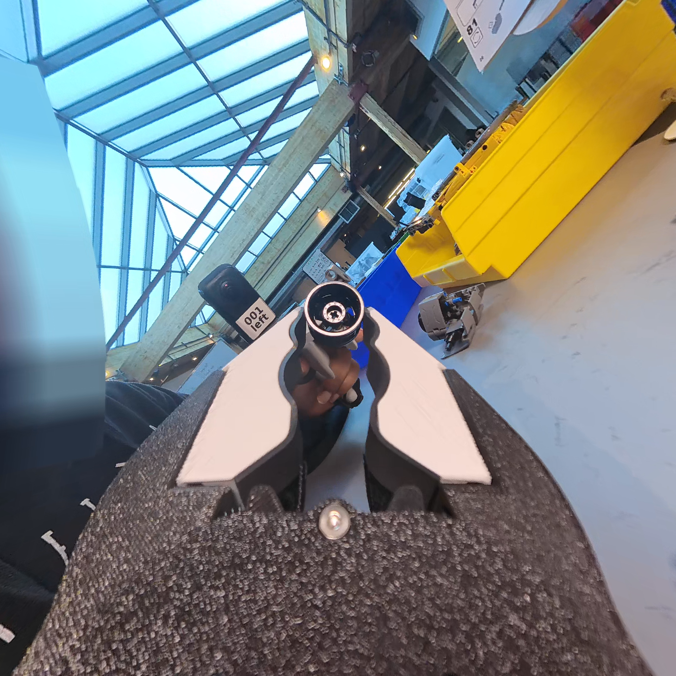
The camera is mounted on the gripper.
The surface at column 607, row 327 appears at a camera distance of 6.1 inches.
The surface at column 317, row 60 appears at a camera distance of 184.3 inches.
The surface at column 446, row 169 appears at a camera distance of 146.9 inches.
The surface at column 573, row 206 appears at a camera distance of 11.4 inches.
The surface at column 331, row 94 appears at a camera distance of 189.6 inches.
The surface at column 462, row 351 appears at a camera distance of 10.6 inches.
